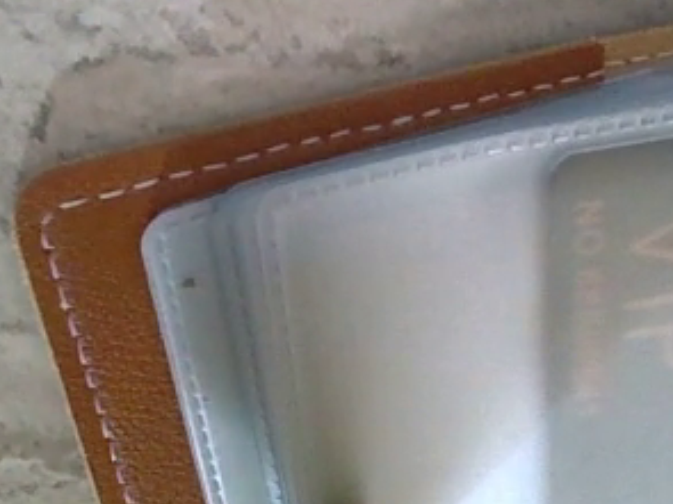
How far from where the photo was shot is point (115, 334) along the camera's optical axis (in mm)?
80

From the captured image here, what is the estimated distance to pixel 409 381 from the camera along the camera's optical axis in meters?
0.09

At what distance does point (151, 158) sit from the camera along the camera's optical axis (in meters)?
0.08

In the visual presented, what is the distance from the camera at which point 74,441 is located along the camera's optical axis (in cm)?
8.8

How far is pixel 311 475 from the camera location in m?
0.09

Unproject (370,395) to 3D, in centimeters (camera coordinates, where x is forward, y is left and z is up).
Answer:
(8.5, -0.3, -1.4)

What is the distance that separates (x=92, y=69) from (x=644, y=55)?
5.4cm

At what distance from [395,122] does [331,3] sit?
0.01 meters

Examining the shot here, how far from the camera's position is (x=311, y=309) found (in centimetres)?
8.0

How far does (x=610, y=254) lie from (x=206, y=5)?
0.141ft

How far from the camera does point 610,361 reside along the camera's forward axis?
0.09 meters

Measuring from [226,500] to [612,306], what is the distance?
42 millimetres

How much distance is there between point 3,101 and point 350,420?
0.04 meters

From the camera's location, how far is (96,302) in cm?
7.9

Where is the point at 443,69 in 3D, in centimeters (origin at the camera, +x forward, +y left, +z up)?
(8.8, -1.1, 1.8)

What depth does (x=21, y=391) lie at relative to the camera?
0.08m

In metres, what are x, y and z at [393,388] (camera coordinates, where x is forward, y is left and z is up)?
(0.085, -0.005, -0.013)

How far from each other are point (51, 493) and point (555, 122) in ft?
0.20
